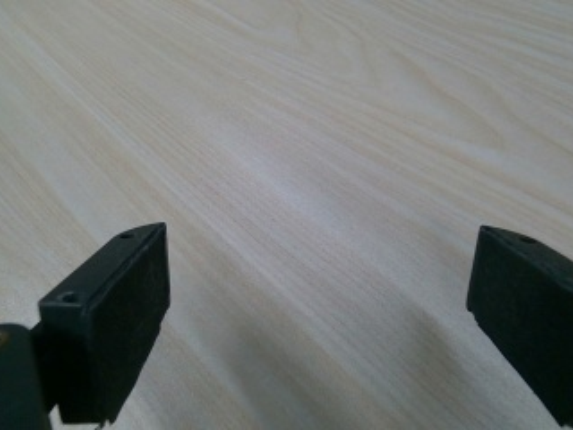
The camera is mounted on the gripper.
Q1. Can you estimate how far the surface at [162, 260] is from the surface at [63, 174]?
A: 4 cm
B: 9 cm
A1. B: 9 cm

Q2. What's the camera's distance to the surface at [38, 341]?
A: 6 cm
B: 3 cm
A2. A: 6 cm

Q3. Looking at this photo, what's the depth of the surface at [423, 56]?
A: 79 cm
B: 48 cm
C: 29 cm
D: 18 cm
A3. D: 18 cm

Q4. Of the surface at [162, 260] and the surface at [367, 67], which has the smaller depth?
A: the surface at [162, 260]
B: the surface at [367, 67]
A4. A: the surface at [162, 260]

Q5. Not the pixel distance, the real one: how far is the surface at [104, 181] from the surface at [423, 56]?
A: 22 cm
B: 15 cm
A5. B: 15 cm

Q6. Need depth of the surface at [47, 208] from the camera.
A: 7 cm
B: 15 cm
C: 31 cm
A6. B: 15 cm

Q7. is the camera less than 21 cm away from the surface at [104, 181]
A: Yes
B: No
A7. A: Yes

